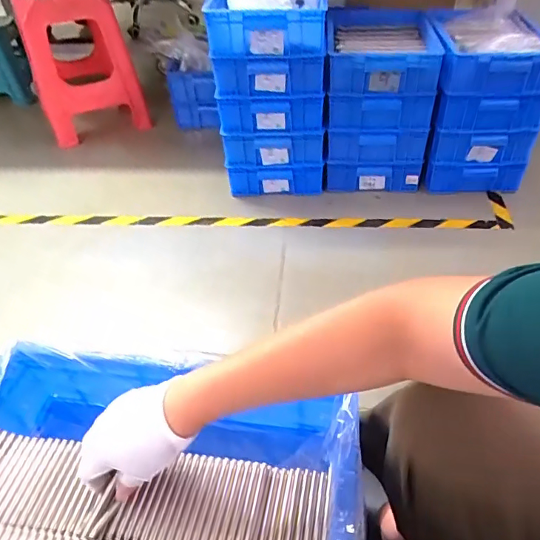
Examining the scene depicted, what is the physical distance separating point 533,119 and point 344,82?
54.7cm

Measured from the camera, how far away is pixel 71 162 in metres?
1.849

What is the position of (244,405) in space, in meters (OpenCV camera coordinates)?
(-0.021, 0.116, 0.398)

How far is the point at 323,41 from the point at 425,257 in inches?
23.35

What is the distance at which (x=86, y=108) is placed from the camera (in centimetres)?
168.8

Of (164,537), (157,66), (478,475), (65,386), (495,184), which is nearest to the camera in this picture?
(478,475)

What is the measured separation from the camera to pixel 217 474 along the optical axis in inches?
18.33

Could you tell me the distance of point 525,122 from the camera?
1.282 meters

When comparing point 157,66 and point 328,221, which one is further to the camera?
point 157,66

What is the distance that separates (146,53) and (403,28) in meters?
1.175

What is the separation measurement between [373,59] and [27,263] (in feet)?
3.631

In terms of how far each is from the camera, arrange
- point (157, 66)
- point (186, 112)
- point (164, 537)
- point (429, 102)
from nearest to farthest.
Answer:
point (164, 537) < point (429, 102) < point (186, 112) < point (157, 66)

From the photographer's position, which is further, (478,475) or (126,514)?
(126,514)

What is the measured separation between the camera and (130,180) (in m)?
1.458

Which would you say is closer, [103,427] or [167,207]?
[103,427]

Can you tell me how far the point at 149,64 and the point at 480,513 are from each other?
2147mm

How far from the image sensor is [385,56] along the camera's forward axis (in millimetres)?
1236

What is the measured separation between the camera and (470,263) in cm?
123.7

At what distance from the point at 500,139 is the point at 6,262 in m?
1.443

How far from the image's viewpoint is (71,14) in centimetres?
155.2

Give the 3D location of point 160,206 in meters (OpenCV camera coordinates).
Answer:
(-0.320, -0.184, 1.437)

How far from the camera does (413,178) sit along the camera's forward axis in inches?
55.66

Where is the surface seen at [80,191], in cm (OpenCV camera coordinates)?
(-55.5, -22.9, 146.0)
